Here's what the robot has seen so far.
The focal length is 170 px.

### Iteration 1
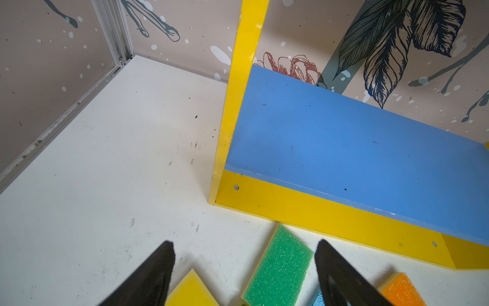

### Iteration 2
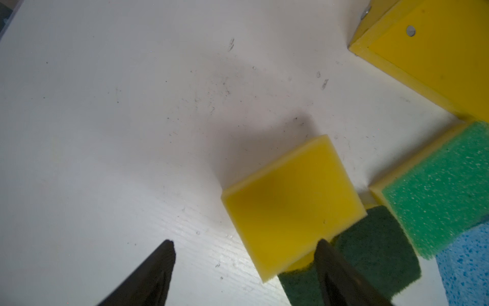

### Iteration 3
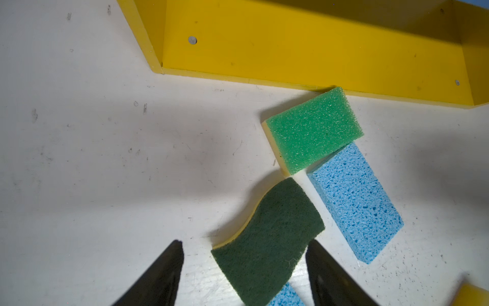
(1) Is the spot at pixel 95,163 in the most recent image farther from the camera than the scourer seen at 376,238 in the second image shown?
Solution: Yes.
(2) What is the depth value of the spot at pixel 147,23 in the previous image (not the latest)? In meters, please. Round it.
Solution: 0.16 metres.
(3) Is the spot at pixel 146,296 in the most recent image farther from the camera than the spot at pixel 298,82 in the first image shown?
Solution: No.
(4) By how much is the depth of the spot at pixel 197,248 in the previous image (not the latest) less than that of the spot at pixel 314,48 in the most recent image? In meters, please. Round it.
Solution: 0.08 metres.
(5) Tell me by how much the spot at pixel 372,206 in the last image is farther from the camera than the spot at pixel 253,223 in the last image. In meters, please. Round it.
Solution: 0.04 metres.
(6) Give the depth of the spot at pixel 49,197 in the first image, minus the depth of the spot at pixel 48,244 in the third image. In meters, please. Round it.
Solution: 0.10 metres.
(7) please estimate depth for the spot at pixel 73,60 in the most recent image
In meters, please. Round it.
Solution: 0.18 metres.
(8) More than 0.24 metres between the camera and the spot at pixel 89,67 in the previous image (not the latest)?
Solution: No.
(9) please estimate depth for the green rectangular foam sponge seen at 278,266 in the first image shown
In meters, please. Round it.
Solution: 0.26 metres.
